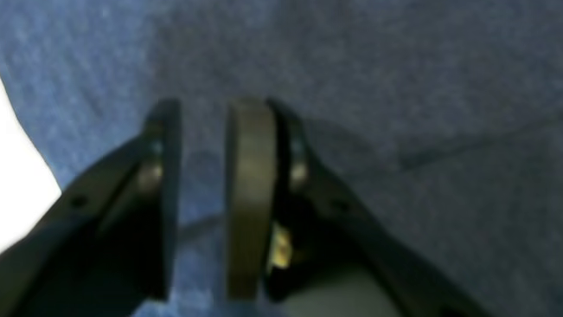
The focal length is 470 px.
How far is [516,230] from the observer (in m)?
0.17

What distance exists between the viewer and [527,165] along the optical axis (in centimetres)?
16.8

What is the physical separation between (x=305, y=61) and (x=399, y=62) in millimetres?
31

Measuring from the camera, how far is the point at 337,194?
0.298 ft

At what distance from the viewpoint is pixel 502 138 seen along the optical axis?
0.17 metres

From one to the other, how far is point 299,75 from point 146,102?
51mm

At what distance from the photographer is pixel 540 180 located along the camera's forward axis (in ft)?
0.55

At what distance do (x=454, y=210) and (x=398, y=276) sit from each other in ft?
0.34

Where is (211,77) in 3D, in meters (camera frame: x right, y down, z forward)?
(-0.024, -0.027, 0.154)

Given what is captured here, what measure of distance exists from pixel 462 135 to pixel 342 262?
101 mm

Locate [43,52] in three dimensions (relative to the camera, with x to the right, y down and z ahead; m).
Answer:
(-0.077, -0.034, 0.144)

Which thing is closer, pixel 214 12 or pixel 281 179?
pixel 281 179

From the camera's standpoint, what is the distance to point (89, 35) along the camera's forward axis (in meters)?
0.15

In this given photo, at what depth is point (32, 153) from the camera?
15.0 cm

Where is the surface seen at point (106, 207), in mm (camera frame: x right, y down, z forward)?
(-32, 9, 82)

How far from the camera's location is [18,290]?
6.1 centimetres

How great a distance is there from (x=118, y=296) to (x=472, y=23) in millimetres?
137

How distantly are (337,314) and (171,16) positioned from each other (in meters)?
0.11

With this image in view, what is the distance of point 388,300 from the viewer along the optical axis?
0.07 meters

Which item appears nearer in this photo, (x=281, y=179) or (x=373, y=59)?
(x=281, y=179)

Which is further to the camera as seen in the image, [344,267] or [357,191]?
[357,191]
